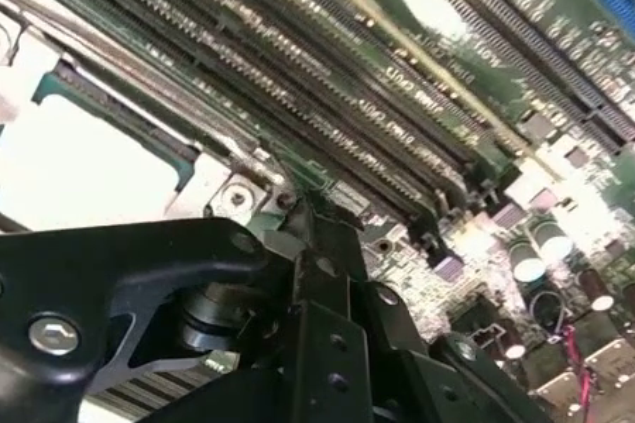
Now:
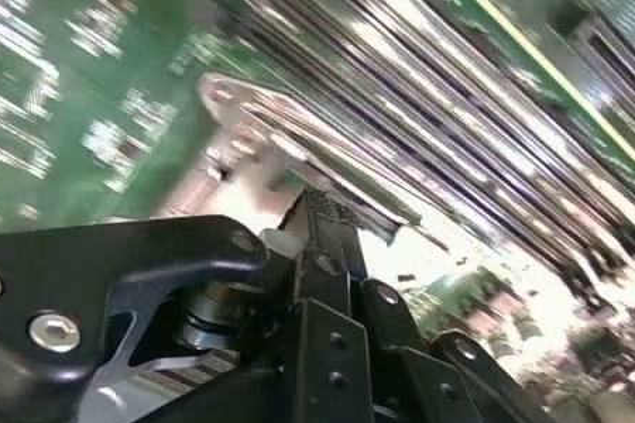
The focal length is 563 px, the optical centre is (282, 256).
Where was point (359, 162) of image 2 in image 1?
[133, 70]
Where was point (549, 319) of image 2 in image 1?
[409, 280]
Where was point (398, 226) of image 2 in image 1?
[198, 153]
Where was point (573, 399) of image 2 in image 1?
hidden
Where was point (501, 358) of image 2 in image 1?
hidden
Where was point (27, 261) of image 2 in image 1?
on the gripper
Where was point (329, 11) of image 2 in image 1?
out of view
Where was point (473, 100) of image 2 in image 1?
out of view
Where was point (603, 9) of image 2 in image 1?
out of view
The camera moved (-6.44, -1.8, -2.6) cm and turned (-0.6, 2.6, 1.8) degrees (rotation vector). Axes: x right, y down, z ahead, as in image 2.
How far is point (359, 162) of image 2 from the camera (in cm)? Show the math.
Match in image 1: (133, 70)
Lens distortion: small
With the camera's turn undone = (133, 70) rotated by (0.6, -2.6, -1.8) degrees = (99, 66)
Disparity in x = 99 − 359 = -260 px
Pixels from centre = 99 − 282 = -183 px
Depth = (focal length × move right − pixels from centre × move ahead) ÷ disparity = (563 × (-6.44) − (-183) × (-2.6)) ÷ (-260) = (-3625.72 − 475.8) ÷ (-260) = -4101.52 ÷ (-260) = 15.8 cm
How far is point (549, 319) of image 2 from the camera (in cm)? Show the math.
Match in image 1: (409, 280)
Lens distortion: small
With the camera's turn undone = (409, 280) rotated by (0.6, -2.6, -1.8) degrees = (383, 270)
Disparity in x = 383 − 549 = -166 px
Pixels from centre = 383 − 282 = 101 px
Depth = (focal length × move right − pixels from centre × move ahead) ÷ disparity = (563 × (-6.44) − 101 × (-2.6)) ÷ (-166) = (-3625.72 − (-262.6)) ÷ (-166) = -3363.12 ÷ (-166) = 20.3 cm
